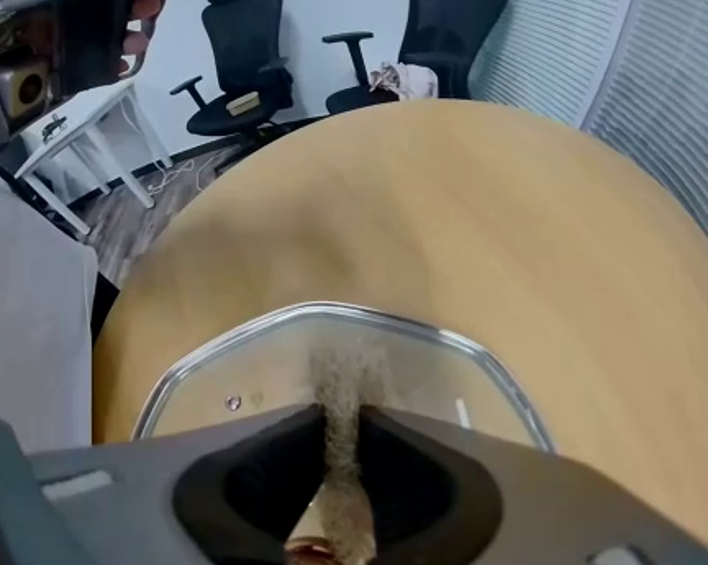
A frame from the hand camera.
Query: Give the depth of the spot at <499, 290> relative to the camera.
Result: Close to 18.3 cm.
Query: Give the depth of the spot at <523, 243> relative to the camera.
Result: Close to 20.6 cm.
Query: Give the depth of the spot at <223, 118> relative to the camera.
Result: Close to 102.1 cm.
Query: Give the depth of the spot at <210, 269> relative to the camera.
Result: Close to 20.3 cm.
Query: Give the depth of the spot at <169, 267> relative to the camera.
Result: Close to 20.7 cm.
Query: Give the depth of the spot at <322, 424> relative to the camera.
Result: Close to 9.5 cm.
